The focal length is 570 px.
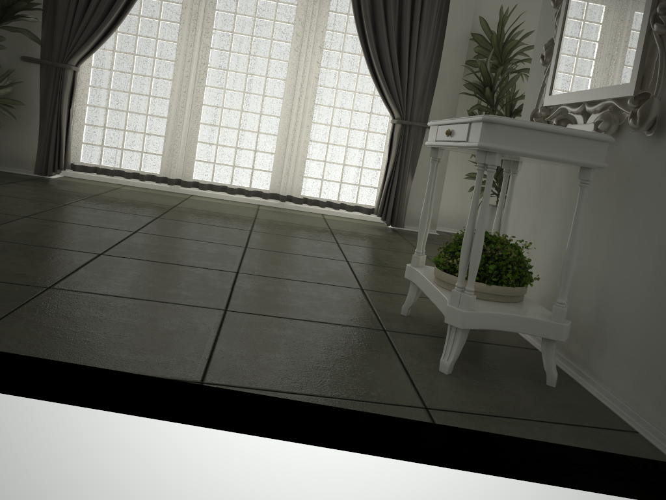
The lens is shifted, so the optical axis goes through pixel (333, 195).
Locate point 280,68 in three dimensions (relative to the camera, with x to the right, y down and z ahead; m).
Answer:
(-0.45, -1.10, 4.95)

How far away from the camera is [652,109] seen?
65.9 inches

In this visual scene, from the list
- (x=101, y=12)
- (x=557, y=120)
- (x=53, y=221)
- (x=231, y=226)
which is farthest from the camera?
(x=101, y=12)

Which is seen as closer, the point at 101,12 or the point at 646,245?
the point at 646,245

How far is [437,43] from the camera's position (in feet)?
16.1

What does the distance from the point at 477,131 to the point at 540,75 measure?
1.03 meters

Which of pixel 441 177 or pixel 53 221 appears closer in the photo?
pixel 53 221

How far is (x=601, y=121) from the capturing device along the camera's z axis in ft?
6.69

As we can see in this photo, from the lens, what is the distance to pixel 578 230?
1.77m

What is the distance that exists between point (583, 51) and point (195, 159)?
3.49 m

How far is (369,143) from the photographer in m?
5.07

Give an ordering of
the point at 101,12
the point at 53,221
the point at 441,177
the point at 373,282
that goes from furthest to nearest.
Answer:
1. the point at 441,177
2. the point at 101,12
3. the point at 53,221
4. the point at 373,282

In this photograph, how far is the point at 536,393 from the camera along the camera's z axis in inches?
68.4

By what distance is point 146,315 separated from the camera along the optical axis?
1.88m

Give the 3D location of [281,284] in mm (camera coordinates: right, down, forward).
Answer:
(-229, 395, 2547)

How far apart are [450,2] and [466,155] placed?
141cm

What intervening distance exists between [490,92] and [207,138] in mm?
2368

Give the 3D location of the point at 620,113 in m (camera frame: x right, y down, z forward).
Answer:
(0.97, -0.28, 1.93)

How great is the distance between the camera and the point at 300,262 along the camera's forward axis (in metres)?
3.09

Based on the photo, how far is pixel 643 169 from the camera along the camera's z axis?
177 cm

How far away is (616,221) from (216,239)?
2.19 m

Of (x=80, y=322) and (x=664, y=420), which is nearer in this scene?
(x=664, y=420)

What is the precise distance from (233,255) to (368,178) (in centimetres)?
229
